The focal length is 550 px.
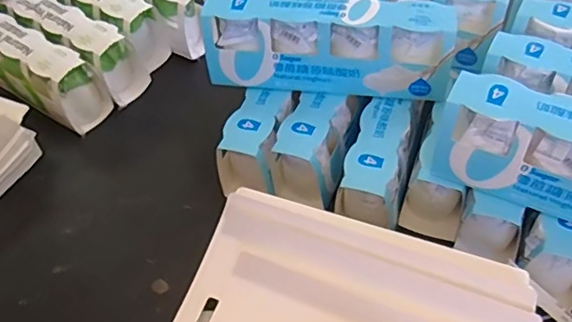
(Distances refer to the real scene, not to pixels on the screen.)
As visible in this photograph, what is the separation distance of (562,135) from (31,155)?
1.999 feet

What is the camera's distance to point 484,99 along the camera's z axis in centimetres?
47.6

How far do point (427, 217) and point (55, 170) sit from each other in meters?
0.468

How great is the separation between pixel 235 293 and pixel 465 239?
253mm

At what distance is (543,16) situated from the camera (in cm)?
54.2

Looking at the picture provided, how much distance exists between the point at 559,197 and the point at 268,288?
0.882 feet

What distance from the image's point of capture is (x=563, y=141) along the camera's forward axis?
44.9 cm

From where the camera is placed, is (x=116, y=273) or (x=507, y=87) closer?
(x=507, y=87)

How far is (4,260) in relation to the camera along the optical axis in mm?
629

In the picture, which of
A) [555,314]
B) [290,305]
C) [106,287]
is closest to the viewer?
[290,305]

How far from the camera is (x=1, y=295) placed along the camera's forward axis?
60.0cm

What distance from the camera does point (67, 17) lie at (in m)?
0.742

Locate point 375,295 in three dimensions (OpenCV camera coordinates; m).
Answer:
(0.073, 0.108, 0.441)

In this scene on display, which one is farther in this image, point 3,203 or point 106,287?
point 3,203

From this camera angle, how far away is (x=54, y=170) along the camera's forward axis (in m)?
0.713

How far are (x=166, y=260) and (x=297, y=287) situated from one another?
21.0 cm

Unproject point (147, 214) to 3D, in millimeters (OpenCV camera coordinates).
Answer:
(-165, 64, 662)

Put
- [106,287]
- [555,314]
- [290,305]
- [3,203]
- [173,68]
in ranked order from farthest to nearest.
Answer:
[173,68], [3,203], [106,287], [555,314], [290,305]

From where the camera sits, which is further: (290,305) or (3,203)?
(3,203)

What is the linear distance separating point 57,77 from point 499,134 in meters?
0.520

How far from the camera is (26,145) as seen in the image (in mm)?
693

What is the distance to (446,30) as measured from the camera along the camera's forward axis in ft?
1.773

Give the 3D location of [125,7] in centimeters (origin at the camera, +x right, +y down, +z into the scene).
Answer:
(-22.3, -21.4, 76.3)
